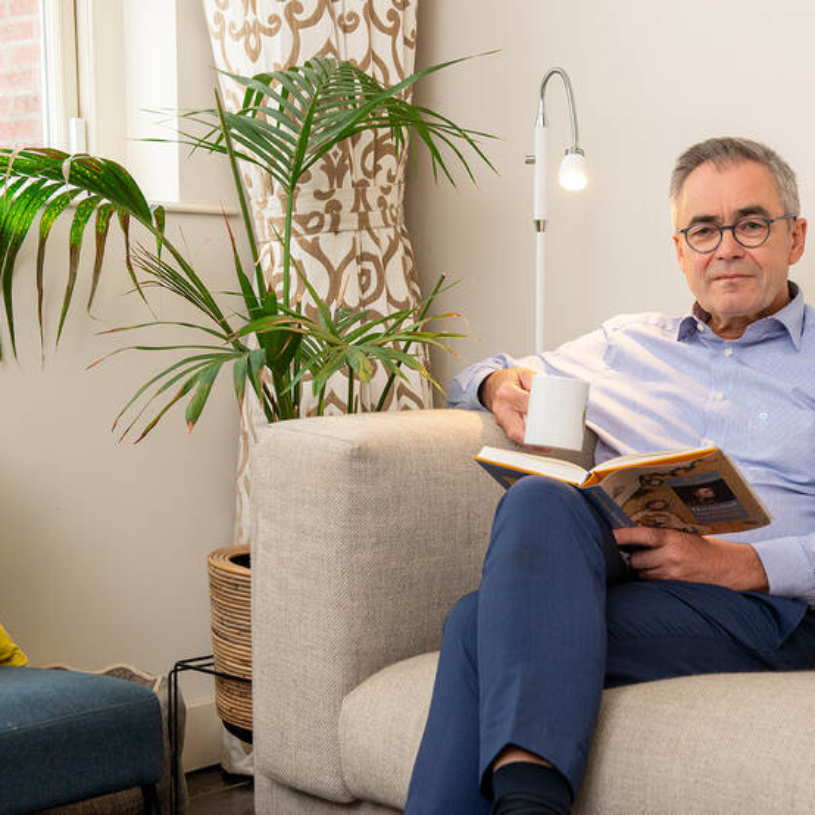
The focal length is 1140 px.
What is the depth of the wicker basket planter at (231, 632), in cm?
210.7
